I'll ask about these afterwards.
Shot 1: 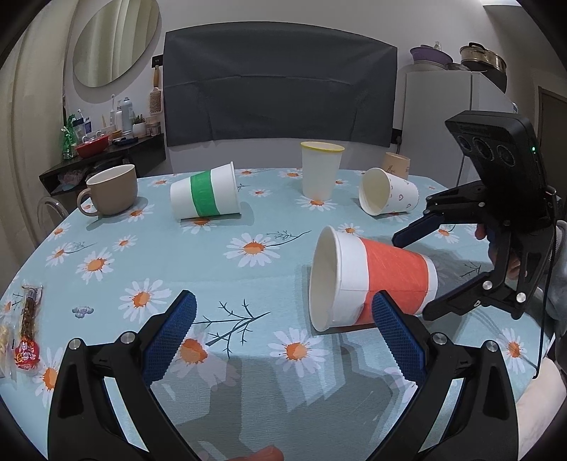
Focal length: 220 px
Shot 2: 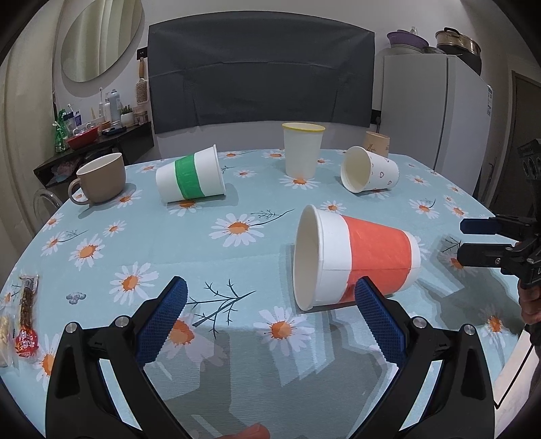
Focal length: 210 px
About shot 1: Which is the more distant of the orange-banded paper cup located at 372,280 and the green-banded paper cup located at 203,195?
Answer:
the green-banded paper cup
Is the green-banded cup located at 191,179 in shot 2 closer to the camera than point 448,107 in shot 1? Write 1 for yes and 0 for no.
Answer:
1
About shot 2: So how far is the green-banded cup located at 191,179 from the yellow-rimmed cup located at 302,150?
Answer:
178 mm
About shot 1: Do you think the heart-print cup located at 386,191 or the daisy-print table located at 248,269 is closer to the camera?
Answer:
the daisy-print table
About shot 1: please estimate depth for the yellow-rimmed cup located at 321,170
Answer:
330 mm
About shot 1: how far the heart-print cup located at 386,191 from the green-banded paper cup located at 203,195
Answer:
250 mm
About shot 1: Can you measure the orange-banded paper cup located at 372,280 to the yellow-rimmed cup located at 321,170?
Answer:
242 mm
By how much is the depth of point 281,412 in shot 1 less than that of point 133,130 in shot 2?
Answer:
570 mm
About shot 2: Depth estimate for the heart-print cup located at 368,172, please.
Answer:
276 mm
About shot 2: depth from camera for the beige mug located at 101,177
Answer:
256 mm
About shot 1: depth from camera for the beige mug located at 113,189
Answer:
267 mm
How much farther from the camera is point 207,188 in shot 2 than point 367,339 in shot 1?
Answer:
118 mm
